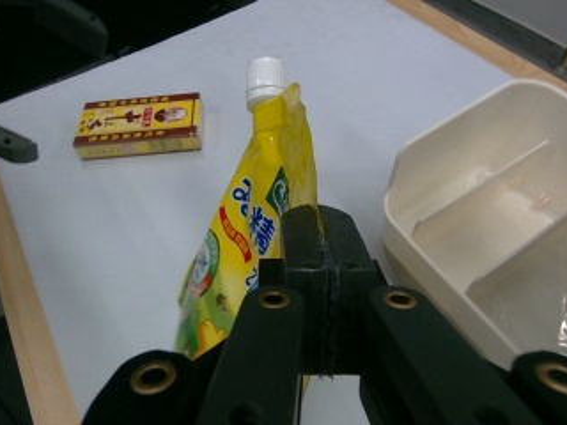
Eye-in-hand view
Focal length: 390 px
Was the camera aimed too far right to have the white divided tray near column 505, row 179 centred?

no

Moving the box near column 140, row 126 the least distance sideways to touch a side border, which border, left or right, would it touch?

left

